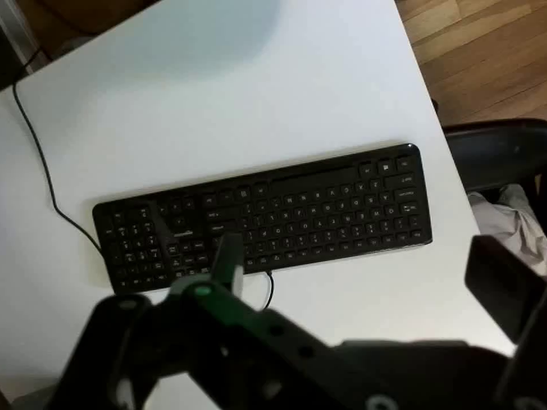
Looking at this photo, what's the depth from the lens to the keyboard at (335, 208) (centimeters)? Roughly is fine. 55 cm.
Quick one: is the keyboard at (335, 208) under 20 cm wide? Yes.
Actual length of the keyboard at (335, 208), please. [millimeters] 450 mm.
